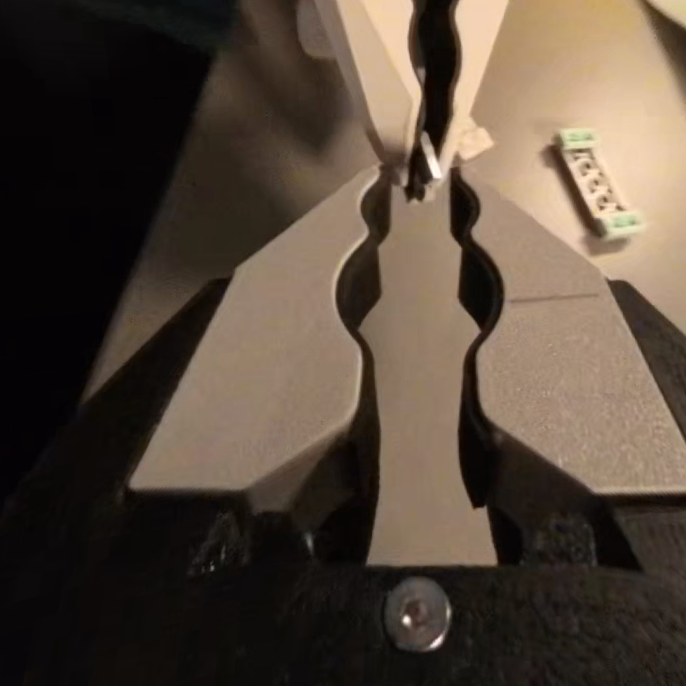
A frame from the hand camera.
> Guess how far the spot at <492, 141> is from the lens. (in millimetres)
205
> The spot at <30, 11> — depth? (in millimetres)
310
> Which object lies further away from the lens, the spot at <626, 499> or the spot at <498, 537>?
spot at <498, 537>
